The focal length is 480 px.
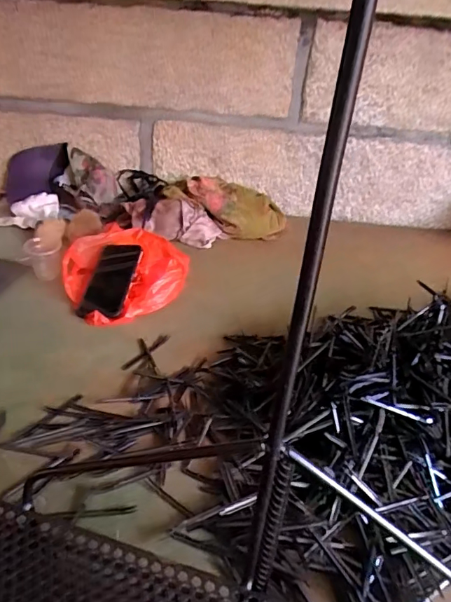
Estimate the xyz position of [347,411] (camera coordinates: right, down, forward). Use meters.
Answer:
(0.147, 0.133, 0.581)

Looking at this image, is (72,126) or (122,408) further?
(72,126)

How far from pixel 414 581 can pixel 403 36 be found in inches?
38.35

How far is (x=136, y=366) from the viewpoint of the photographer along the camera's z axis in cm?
69.2

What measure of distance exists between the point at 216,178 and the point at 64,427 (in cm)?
69.2

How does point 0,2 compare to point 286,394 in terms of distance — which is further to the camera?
point 0,2

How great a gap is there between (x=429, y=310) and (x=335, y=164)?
1.650 ft

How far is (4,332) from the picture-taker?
746 millimetres

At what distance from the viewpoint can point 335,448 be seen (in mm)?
545

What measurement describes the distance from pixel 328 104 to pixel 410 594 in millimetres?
923

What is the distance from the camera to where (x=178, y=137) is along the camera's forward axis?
108.3 centimetres

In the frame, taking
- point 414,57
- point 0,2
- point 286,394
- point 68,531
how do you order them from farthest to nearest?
point 414,57 → point 0,2 → point 68,531 → point 286,394

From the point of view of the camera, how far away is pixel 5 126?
102.9cm

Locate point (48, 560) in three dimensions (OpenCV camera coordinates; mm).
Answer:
(-145, 212, 396)

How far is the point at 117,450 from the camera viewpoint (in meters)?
0.58

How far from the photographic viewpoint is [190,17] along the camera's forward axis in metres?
0.98

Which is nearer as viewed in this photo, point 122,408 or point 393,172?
point 122,408

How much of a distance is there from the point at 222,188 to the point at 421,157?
0.46 metres

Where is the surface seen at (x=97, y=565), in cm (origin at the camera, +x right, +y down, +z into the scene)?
(-10.5, 21.6, 39.5)

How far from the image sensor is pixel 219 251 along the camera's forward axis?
1.00 metres

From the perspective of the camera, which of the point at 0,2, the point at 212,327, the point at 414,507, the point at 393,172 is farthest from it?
the point at 393,172

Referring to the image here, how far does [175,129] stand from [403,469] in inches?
33.42

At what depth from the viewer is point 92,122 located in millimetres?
1045
